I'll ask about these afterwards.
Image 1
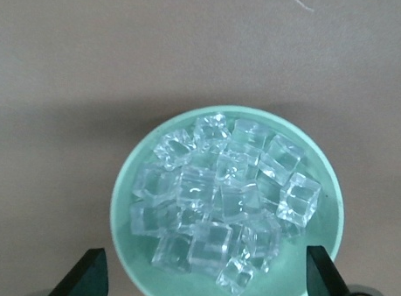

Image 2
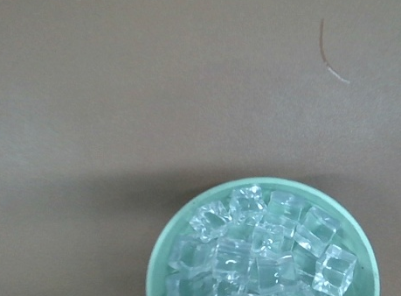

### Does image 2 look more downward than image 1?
no

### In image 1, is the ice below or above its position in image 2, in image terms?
above

